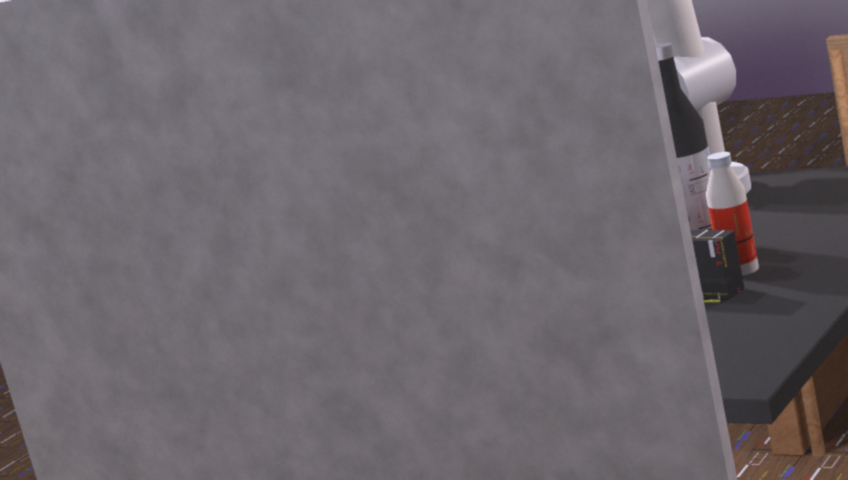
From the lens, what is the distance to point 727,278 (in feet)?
7.131

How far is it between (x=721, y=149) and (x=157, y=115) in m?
0.999

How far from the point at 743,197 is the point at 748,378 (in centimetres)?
38.7

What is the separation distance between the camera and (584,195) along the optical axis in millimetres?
1700

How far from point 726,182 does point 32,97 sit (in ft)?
2.942

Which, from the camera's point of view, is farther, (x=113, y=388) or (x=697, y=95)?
(x=697, y=95)

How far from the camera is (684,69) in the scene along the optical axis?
2.530 m

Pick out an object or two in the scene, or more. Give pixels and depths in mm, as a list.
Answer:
- bottle (731, 208): 2229 mm

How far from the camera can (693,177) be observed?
232.6 centimetres

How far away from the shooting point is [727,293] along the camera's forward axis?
217.6cm

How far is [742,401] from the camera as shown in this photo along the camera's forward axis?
6.117ft

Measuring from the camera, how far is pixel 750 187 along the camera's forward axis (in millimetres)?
2621

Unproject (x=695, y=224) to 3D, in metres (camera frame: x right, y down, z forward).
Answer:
(0.376, -0.021, 2.343)

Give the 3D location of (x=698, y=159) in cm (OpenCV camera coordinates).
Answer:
(37.7, -11.1, 232.3)

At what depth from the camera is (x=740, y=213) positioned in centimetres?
223.4

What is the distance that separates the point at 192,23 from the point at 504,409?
1.811 feet

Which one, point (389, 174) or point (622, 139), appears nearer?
point (622, 139)

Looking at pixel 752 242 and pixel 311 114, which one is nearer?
pixel 311 114
